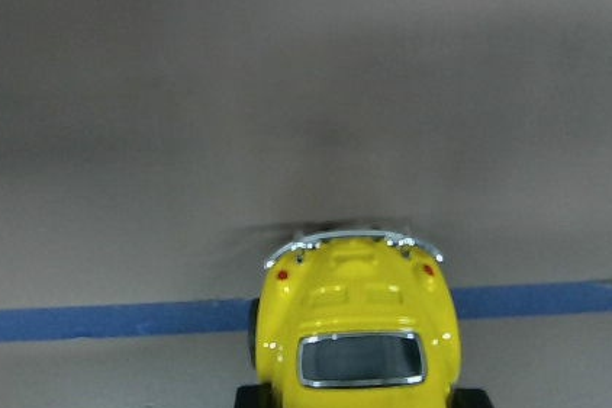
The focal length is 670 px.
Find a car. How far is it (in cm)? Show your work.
Location: (353, 328)
Endpoints: (260, 381), (456, 381)
Size in pixels = 456 - 260 = 196 px
True size ≈ 4.3 cm
Depth = focal length * true size / size in pixels = 670 * 4.3 / 196 = 14.7 cm
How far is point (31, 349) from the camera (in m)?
0.19
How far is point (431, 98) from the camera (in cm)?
16.6
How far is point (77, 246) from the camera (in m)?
0.18
